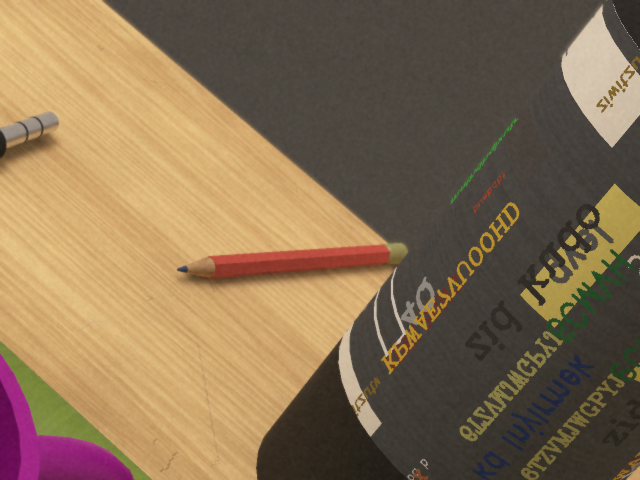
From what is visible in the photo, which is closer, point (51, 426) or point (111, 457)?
point (111, 457)

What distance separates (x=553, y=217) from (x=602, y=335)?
27 millimetres

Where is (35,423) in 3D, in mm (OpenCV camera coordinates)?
(-60, 39, 320)

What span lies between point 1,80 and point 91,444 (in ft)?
0.772

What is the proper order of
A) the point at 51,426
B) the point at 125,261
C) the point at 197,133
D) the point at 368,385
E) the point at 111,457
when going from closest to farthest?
the point at 111,457, the point at 51,426, the point at 368,385, the point at 125,261, the point at 197,133

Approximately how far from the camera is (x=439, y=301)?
1.126 ft

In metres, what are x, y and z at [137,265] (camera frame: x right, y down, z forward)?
(-0.052, 0.007, 0.429)

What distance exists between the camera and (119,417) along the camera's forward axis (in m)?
0.375

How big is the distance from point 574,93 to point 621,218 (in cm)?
3.0

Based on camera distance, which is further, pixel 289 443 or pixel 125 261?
pixel 125 261

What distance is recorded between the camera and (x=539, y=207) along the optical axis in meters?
0.324

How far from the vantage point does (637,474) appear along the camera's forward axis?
1.638ft

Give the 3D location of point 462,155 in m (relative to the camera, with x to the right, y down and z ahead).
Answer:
(0.280, -0.166, 2.974)

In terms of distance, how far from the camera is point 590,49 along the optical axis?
32.4 centimetres

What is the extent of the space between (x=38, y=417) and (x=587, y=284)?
119mm

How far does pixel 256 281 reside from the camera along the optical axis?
0.458 metres

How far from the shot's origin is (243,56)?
275.5 cm

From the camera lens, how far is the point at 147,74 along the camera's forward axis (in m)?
0.518

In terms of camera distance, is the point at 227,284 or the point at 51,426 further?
the point at 227,284

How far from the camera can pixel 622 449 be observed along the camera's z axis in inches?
13.52

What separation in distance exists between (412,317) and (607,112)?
69 mm

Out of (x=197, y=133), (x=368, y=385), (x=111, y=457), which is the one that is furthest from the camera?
(x=197, y=133)

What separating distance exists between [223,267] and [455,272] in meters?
0.117
